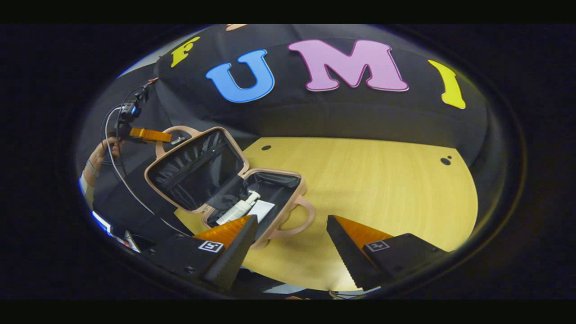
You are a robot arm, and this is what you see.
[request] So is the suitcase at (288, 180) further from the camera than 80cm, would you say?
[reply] nope
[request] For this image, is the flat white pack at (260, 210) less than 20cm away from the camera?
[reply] nope
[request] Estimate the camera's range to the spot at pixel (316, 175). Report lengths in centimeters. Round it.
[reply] Close to 47cm.
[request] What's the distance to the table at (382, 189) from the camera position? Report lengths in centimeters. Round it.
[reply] That's 34cm.
